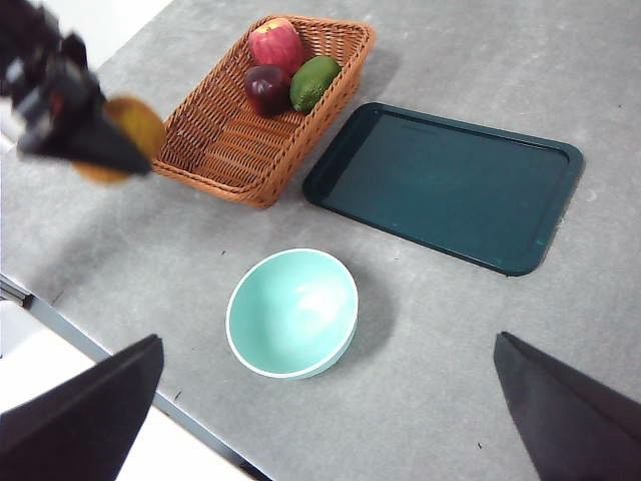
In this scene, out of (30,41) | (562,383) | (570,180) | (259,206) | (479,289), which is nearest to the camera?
(562,383)

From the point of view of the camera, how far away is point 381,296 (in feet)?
1.438

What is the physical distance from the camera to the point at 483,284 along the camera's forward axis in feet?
1.369

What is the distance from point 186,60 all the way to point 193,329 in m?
0.487

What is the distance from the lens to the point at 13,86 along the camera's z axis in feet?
1.074

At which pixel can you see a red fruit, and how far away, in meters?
[277,42], 0.581 meters

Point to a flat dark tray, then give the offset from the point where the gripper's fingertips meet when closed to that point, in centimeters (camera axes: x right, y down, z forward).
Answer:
(446, 184), offset (12.5, -8.8, 36.0)

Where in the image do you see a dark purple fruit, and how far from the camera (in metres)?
[267, 87], 0.555 metres

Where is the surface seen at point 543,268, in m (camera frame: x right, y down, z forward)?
(0.195, 0.026, 0.411)

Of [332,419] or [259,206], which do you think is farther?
[259,206]

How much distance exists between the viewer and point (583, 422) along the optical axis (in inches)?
3.36

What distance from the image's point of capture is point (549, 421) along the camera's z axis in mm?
97

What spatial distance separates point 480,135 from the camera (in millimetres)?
506

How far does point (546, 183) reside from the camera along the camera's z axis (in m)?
0.452

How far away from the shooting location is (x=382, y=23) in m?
0.669

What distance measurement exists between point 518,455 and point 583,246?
0.194 meters

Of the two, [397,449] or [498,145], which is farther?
[498,145]

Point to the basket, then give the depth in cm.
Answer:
(232, 140), 60.1 cm

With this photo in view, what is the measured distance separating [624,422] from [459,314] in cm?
33.9

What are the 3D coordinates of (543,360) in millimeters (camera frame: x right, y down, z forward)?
(48, 27, 102)

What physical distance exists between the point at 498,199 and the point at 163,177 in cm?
42.4

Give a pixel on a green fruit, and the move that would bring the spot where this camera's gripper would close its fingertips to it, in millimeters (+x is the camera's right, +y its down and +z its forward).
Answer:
(315, 82), offset (-16, -218, 420)
